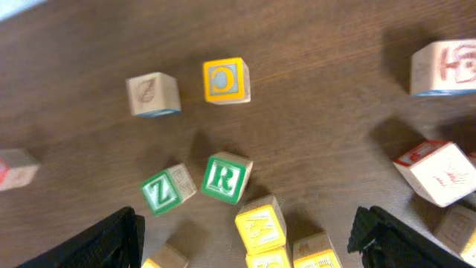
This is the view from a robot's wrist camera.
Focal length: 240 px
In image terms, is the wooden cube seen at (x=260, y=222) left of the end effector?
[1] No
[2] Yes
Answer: 1
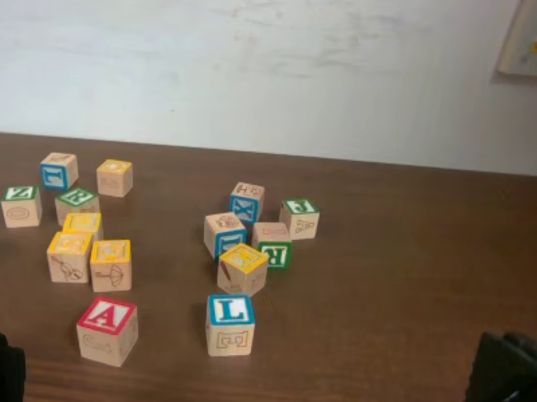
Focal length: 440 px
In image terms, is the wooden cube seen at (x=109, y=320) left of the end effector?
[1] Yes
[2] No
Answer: 1
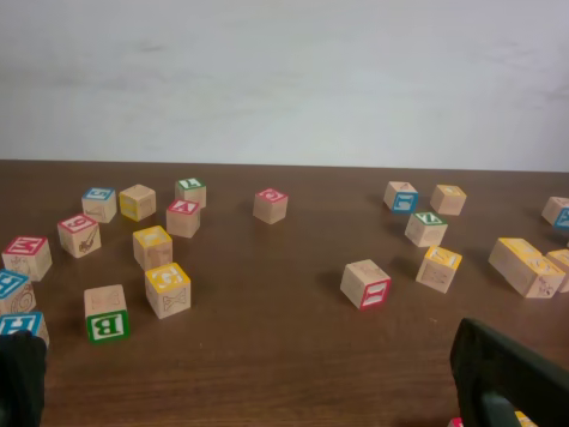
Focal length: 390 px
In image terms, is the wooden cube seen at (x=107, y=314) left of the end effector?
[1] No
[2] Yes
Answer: 2
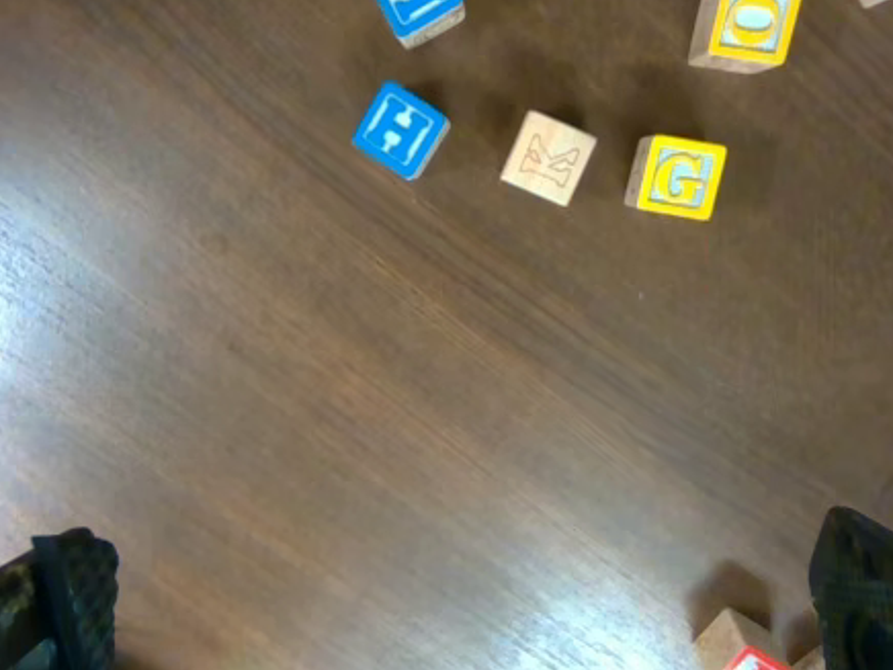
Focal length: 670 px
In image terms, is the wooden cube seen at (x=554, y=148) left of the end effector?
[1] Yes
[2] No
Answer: 2
